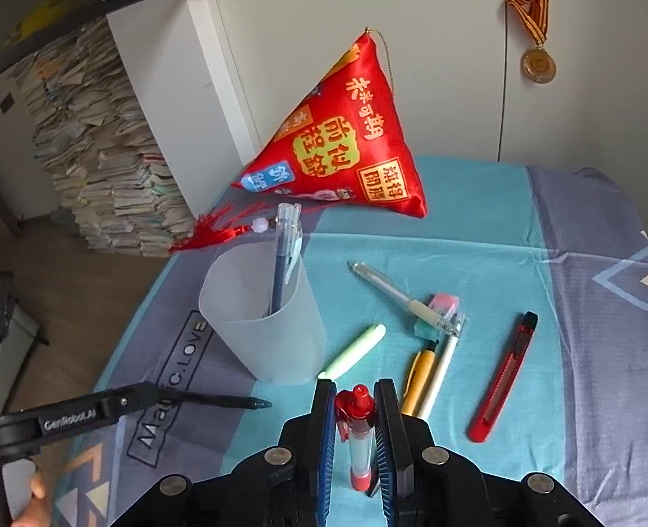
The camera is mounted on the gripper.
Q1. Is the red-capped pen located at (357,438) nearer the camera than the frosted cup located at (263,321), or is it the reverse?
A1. the red-capped pen

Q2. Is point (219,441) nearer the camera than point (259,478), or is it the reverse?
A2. point (259,478)

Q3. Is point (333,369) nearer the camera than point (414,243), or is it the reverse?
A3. point (333,369)

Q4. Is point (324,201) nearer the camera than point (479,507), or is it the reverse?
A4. point (479,507)

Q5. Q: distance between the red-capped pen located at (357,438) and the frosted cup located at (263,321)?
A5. approx. 101 mm

